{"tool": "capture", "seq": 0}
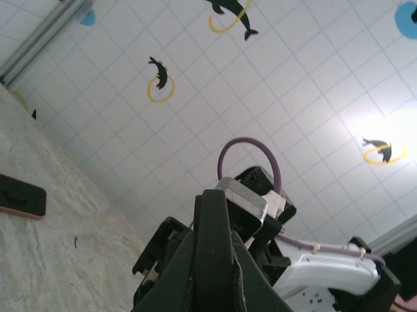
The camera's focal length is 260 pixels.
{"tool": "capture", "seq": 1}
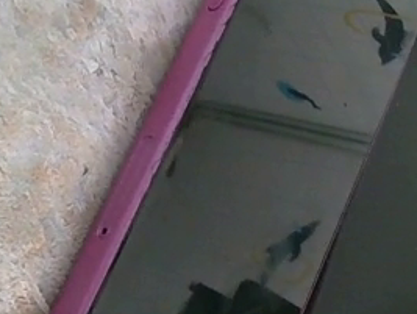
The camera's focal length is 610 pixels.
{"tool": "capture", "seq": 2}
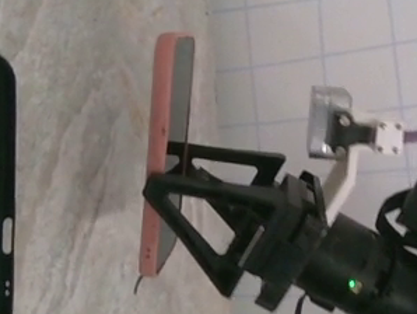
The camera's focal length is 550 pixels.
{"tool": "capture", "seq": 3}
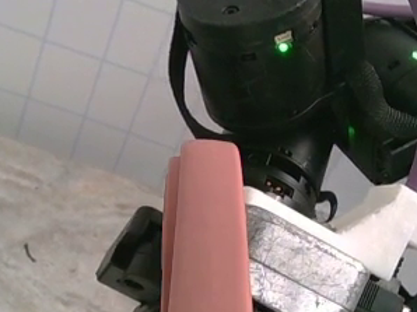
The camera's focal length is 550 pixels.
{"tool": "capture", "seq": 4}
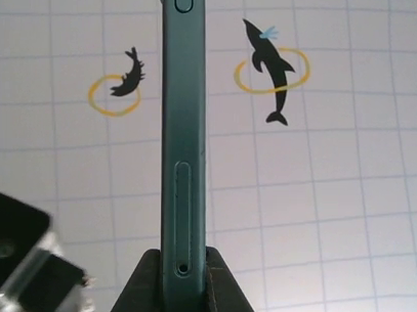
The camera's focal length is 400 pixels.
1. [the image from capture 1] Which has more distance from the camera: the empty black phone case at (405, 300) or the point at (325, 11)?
empty black phone case at (405, 300)
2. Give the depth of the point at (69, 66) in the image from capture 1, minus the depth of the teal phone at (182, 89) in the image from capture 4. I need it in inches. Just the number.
1.1
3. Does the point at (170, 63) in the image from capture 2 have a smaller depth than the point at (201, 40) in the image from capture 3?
No
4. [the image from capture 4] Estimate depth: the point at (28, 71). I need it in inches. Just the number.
23.1
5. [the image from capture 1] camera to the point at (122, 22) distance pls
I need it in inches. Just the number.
4.1
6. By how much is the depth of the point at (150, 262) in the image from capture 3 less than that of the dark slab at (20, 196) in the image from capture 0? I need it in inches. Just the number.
10.0
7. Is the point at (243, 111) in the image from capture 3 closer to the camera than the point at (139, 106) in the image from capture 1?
No
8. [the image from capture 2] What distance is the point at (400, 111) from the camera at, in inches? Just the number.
24.0
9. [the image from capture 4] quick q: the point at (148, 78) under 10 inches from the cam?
No
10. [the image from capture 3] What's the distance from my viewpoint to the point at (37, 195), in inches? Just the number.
24.3
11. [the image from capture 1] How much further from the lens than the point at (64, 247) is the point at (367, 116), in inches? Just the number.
2.2
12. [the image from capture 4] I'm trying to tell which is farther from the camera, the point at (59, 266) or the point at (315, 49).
point at (315, 49)
